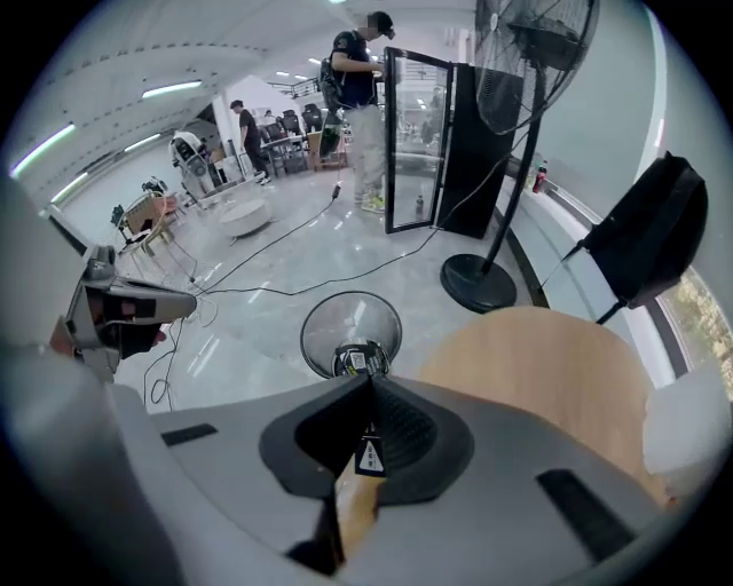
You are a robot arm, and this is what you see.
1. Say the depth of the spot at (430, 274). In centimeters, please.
86.2
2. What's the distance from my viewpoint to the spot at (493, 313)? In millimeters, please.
176
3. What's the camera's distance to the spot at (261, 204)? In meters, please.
1.250
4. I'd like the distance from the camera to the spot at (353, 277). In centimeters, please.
86.6
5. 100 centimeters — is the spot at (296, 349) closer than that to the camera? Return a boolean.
True
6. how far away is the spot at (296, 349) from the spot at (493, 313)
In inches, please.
25.7
